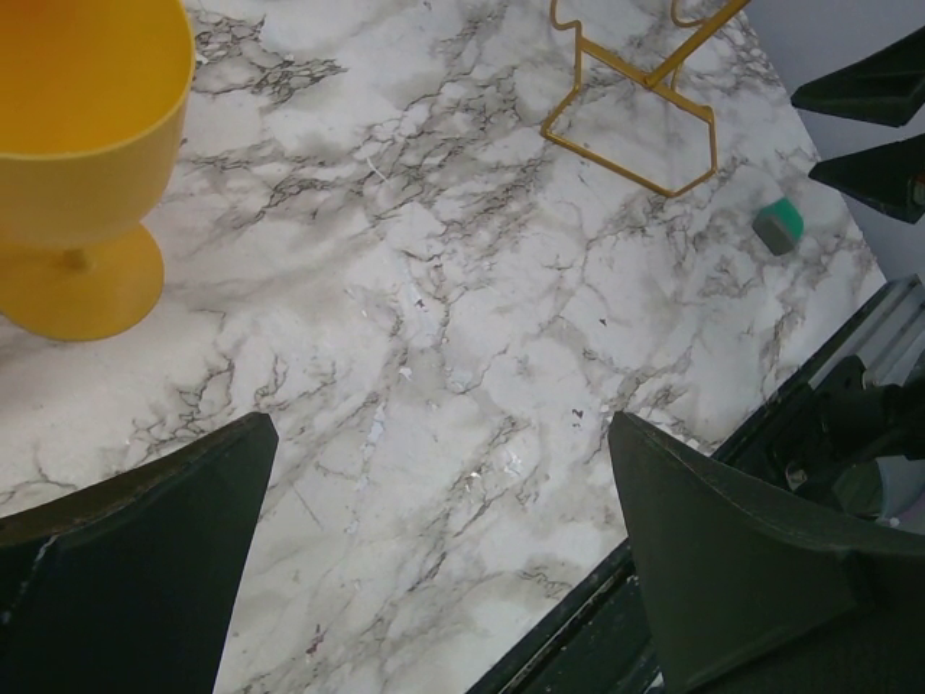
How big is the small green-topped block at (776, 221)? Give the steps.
True size ≈ 4.7 cm
Edge pixels: (766, 207), (795, 245)
Apparent size = sqrt((795 - 766)^2 + (245 - 207)^2) = 48 px
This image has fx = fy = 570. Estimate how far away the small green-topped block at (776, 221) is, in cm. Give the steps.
Depth = focal length * true size / apparent size = 570 * 4.7 / 48 = 55.8 cm
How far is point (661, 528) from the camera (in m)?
0.112
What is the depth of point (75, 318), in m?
0.270
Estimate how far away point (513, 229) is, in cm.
41.7
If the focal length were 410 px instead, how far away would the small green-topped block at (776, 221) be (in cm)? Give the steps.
Depth = focal length * true size / apparent size = 410 * 4.7 / 48 = 40.1 cm
